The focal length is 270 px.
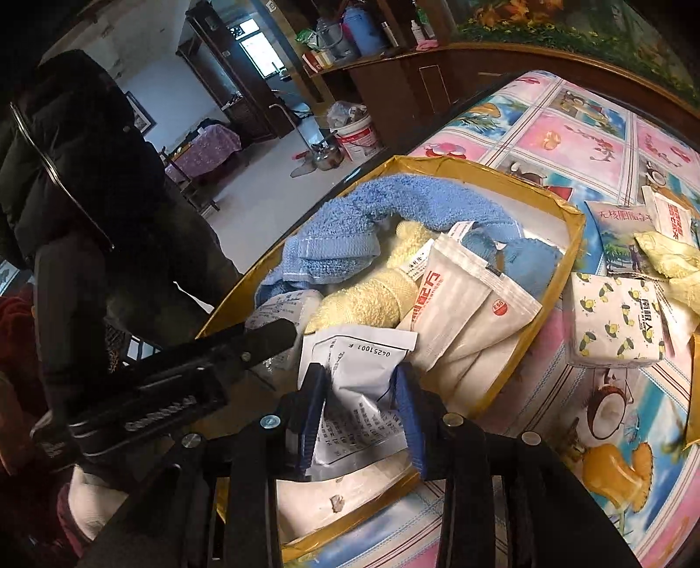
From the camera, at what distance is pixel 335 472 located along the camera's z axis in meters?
0.106

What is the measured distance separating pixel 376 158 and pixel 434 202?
0.515 feet

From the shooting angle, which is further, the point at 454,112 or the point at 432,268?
the point at 454,112

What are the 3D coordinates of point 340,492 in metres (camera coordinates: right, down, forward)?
(-0.010, 0.117, 0.134)

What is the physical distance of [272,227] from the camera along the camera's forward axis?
1.814m

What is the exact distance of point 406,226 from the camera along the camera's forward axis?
0.187 metres

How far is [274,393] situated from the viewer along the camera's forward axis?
18.4 centimetres

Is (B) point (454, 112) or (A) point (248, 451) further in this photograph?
(B) point (454, 112)

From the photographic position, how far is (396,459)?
13.2 cm

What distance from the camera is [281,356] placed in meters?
0.171

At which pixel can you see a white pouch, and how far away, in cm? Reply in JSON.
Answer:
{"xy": [358, 393], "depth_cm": 11.1}

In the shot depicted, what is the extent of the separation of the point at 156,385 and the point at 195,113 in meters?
5.192

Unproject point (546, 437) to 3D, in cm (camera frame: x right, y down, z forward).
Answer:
(10.7, 7.7, 10.9)

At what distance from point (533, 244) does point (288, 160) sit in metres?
2.770

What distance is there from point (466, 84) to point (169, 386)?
1.518 meters

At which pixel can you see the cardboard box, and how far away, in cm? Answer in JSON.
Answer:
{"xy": [564, 279], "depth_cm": 11.1}

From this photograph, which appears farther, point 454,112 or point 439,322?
point 454,112

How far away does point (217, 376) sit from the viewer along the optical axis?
10.0 cm

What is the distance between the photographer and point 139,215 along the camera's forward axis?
1.313 feet
